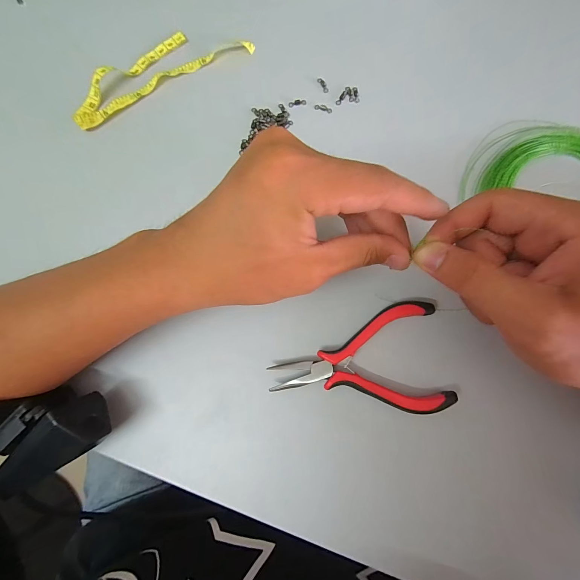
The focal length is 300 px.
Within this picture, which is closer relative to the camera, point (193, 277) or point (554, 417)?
point (193, 277)

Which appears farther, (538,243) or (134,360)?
(134,360)

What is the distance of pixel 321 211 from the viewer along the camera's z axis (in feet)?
0.432

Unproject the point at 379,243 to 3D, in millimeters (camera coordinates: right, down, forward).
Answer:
(49, -26, 165)

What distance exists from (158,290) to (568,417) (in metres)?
0.288

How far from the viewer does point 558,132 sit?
0.784ft

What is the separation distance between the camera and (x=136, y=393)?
209mm

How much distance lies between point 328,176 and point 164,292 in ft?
0.316

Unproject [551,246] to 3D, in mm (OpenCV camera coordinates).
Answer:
(127, -21, 145)

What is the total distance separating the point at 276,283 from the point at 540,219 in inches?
5.12

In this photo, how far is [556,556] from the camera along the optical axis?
7.58 inches

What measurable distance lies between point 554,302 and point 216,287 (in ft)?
0.509

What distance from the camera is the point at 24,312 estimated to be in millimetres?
149

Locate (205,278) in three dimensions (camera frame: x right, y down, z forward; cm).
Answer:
(-4.1, -0.6, 14.4)

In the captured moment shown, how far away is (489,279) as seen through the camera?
0.145 metres

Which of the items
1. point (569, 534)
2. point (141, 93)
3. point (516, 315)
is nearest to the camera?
point (516, 315)

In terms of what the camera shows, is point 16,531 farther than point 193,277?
Yes

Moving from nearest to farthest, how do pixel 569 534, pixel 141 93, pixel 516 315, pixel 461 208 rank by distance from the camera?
pixel 516 315
pixel 461 208
pixel 569 534
pixel 141 93

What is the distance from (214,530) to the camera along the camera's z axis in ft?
0.873

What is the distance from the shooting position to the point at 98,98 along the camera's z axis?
25.3 centimetres

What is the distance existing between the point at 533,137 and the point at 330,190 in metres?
0.223

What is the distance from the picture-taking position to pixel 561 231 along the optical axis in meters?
0.139

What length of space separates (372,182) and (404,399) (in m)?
0.140
